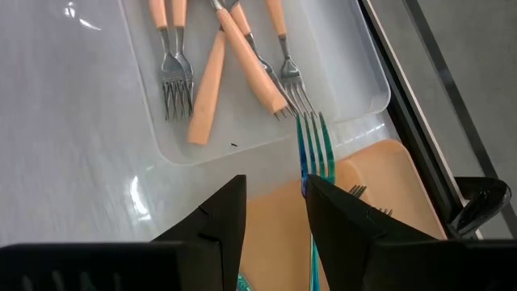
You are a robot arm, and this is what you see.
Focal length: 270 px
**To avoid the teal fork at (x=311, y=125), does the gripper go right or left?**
Left

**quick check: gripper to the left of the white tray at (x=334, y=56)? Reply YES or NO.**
YES

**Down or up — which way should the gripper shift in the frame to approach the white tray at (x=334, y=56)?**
Up

